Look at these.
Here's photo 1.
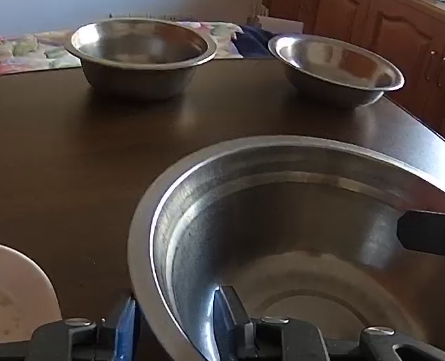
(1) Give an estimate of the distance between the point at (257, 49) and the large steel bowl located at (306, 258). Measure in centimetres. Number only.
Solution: 119.7
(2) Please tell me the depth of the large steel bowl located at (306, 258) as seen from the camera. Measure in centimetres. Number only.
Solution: 23.1
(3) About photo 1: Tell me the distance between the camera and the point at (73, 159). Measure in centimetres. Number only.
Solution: 30.6
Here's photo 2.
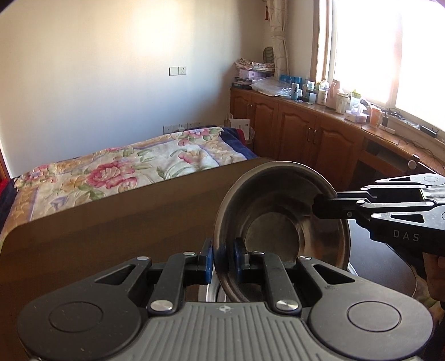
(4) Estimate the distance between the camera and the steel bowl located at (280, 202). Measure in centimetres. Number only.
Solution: 19.8
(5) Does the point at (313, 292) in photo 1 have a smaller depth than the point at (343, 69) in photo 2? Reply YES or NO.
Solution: YES.
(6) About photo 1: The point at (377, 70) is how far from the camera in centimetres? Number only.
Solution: 46.2
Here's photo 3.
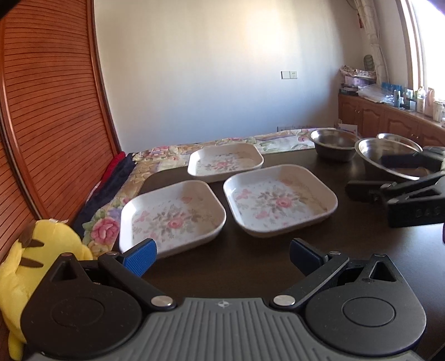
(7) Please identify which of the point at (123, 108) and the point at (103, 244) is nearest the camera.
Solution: point at (103, 244)
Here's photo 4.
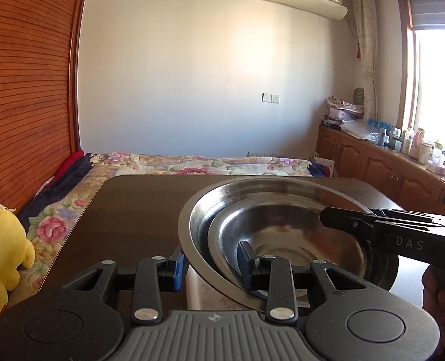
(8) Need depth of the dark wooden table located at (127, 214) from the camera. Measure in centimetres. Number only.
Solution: 34.5
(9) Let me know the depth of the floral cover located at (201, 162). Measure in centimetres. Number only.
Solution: 140.7
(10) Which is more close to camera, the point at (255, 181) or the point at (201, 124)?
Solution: point at (255, 181)
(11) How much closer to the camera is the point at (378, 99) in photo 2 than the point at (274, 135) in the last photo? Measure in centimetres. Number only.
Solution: 96.5
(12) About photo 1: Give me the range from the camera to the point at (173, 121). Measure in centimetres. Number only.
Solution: 36.8
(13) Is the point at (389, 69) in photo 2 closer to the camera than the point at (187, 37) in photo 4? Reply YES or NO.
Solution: YES.
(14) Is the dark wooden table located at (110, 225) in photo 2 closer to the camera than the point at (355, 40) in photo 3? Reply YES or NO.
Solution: YES.
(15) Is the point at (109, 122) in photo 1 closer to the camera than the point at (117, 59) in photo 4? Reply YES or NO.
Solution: YES.
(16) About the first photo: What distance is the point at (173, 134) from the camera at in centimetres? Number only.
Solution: 35.2
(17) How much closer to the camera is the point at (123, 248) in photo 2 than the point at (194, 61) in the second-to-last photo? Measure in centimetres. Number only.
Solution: 139.5
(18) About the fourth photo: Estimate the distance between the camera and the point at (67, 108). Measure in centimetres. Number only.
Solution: 96.9
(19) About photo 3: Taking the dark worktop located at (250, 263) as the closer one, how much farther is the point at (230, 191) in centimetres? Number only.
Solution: 11.6
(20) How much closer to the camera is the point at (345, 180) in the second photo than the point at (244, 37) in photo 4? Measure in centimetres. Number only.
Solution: 61.4
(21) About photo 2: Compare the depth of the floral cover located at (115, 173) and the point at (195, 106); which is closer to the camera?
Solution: floral cover located at (115, 173)
